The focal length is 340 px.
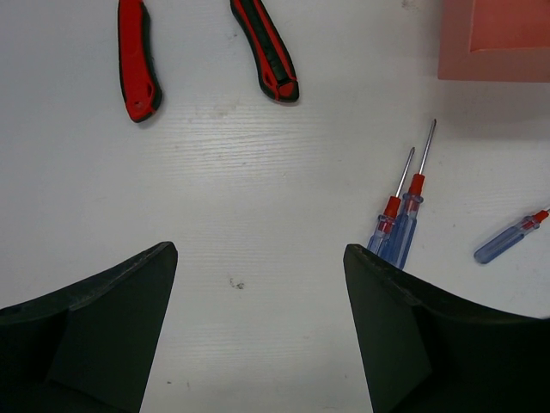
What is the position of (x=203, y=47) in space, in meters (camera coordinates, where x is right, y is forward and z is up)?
(-0.076, 0.371, 0.183)

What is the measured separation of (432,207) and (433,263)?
0.191 ft

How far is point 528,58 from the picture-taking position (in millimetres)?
251

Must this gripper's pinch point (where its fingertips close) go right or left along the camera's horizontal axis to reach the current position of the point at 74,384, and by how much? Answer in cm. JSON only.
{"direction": "left", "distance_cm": 3.9}

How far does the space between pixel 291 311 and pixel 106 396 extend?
27.6 centimetres

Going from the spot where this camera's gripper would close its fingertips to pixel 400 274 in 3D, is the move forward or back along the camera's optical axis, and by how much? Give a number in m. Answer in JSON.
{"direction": "back", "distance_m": 0.044}

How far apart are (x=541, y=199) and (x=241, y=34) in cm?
36.5

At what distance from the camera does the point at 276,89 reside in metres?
0.348

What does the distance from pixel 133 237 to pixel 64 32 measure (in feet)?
0.820

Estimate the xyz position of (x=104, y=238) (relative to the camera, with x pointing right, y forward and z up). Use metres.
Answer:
(-0.182, 0.364, -0.029)

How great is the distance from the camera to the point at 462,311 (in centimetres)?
7.3

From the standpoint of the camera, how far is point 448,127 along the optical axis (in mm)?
354

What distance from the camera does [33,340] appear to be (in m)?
0.061

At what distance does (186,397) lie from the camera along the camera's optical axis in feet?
1.149

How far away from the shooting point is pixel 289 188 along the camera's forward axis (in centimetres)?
35.8

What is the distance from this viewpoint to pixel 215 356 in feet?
1.153

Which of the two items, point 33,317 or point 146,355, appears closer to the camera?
point 33,317

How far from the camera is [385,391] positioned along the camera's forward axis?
0.097 meters

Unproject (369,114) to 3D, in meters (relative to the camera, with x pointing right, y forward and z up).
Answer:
(0.105, 0.358, 0.104)

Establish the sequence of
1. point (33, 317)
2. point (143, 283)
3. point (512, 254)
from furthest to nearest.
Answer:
1. point (512, 254)
2. point (143, 283)
3. point (33, 317)

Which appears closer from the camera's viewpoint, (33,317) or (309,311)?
(33,317)

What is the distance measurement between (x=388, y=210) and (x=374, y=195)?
0.023 meters

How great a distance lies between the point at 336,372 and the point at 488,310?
11.97 inches

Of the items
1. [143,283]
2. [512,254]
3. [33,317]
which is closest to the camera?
[33,317]

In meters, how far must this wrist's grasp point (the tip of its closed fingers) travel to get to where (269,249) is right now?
0.207

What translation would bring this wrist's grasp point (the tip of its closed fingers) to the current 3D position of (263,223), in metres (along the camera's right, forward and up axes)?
(-0.003, 0.208, 0.005)
